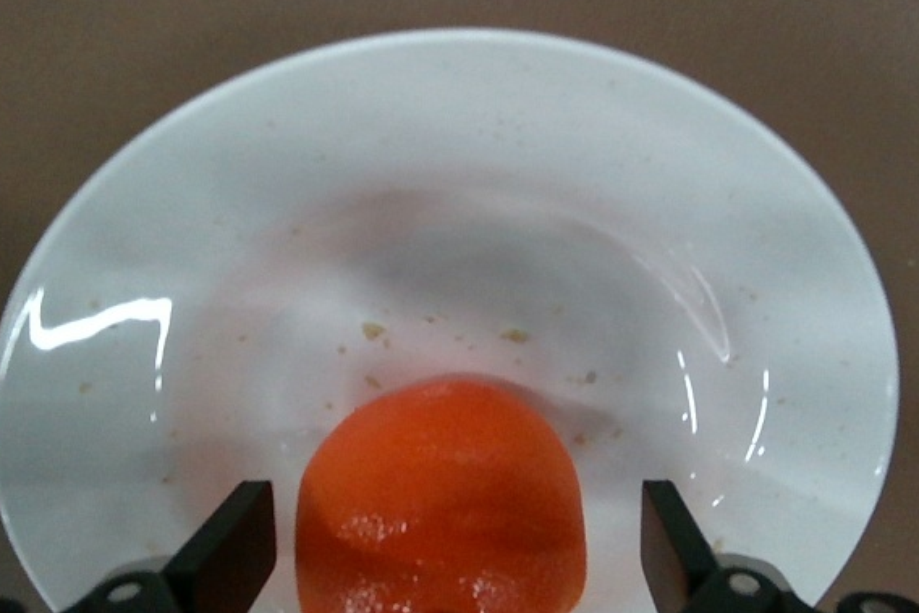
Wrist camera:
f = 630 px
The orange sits 35 millimetres from the gripper's fingertips.
